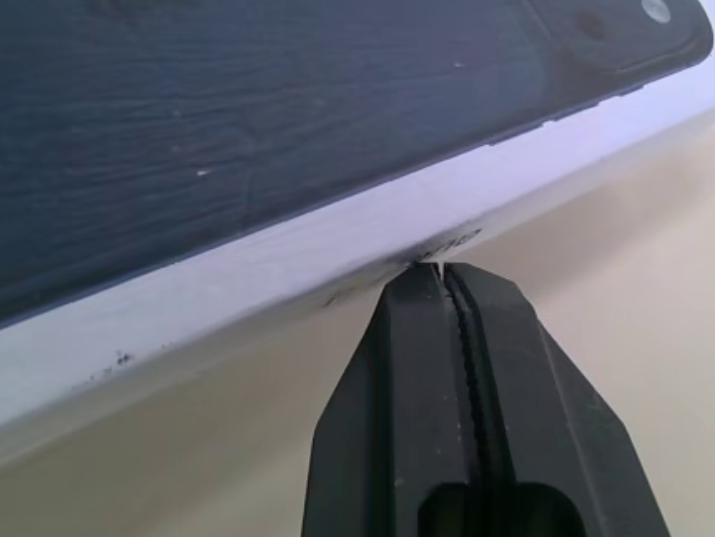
More than 4 centimetres between the camera and point (641, 469)? (yes/no) Answer: yes
When you look at this photo, can you tell me which of the two, point (612, 487) or point (576, 308), is positioned farther away from the camera that took it? Answer: point (576, 308)
how far away is point (569, 418) from the camera in this shot Answer: 6.6 centimetres
So which is further, point (609, 62) or point (581, 444)? Answer: point (609, 62)
Find the depth of point (27, 348). Answer: 6.9 centimetres
